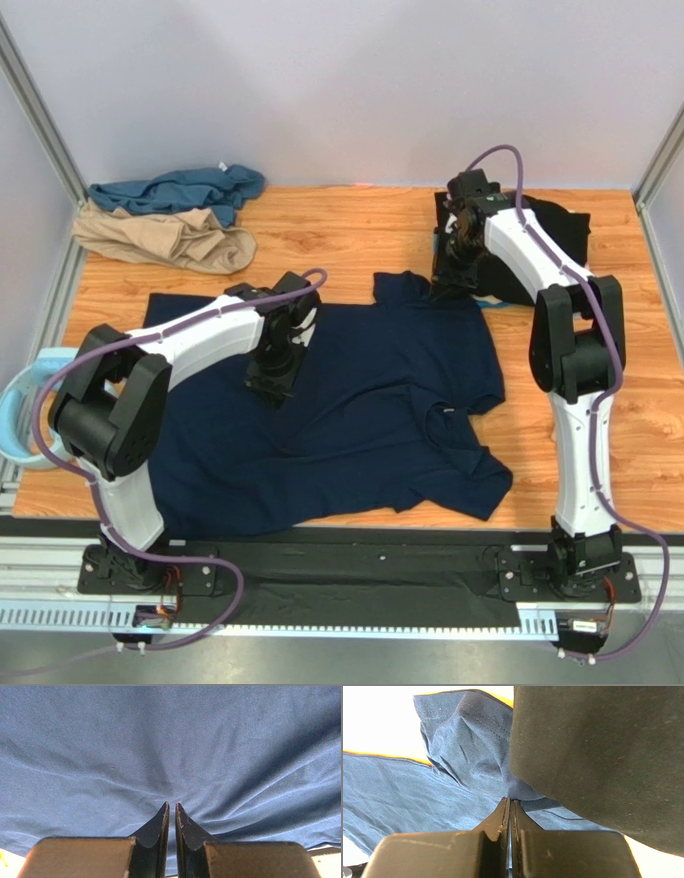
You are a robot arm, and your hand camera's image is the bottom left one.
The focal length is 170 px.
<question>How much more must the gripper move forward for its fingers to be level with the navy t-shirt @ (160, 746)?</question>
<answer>Approx. 0.026 m</answer>
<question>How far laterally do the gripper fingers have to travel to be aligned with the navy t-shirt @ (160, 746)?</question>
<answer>Left 0.009 m</answer>
